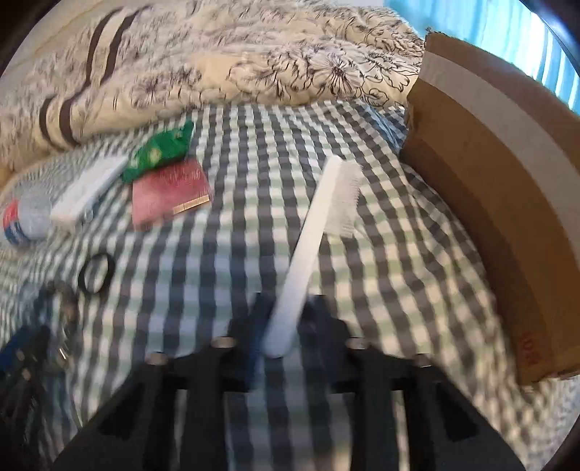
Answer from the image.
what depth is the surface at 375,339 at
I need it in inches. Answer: 4.1 inches
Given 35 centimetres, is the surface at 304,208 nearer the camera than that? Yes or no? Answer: Yes
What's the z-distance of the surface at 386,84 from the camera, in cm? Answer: 26.3 centimetres
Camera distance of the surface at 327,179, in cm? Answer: 17.7 centimetres
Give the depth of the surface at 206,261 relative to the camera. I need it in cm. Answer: 12.8 centimetres
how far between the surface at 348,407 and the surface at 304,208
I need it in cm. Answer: 12.9 centimetres
